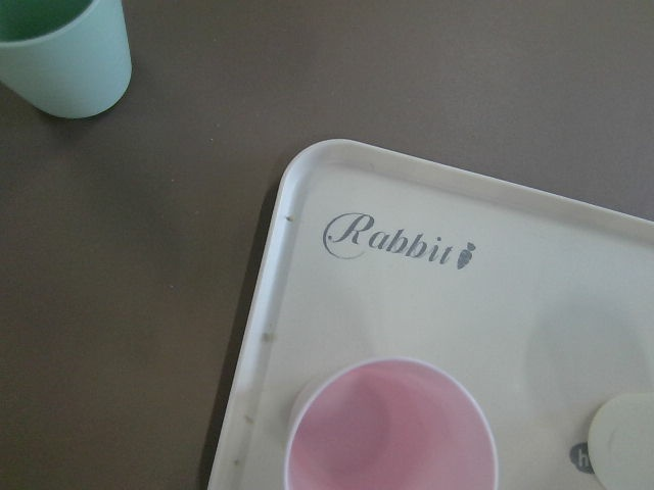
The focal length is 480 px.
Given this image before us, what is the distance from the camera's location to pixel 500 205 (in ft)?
0.926

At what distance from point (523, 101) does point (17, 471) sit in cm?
34.0

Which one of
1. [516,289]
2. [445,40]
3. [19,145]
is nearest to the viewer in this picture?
[19,145]

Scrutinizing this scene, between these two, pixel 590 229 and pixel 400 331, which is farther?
pixel 590 229

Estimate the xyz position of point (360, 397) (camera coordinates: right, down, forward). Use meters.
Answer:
(0.017, 0.078, 0.248)

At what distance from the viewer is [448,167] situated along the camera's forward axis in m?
0.269

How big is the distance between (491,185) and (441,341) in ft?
0.312

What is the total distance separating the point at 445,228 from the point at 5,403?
23.9 cm

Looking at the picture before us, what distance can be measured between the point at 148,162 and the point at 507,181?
207 millimetres

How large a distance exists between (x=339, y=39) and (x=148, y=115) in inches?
4.74

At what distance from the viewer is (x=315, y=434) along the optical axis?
24.1 centimetres

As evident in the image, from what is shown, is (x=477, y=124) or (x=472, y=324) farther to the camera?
(x=477, y=124)

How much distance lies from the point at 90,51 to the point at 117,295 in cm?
11.3

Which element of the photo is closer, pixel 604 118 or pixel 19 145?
pixel 19 145

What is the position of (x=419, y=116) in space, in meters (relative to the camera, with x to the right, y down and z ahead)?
(0.055, -0.079, 0.285)

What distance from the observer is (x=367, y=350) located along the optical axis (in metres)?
0.254

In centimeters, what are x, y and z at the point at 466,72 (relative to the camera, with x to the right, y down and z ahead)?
(8.7, -10.9, 29.6)

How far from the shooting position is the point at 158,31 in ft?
0.872

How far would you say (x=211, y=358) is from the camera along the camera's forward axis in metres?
0.240

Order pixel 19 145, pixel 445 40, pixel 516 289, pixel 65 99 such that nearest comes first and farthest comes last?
pixel 65 99 → pixel 19 145 → pixel 516 289 → pixel 445 40

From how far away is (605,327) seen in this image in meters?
0.281

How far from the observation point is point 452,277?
26.9 cm

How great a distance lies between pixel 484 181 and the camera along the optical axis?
27.6 cm
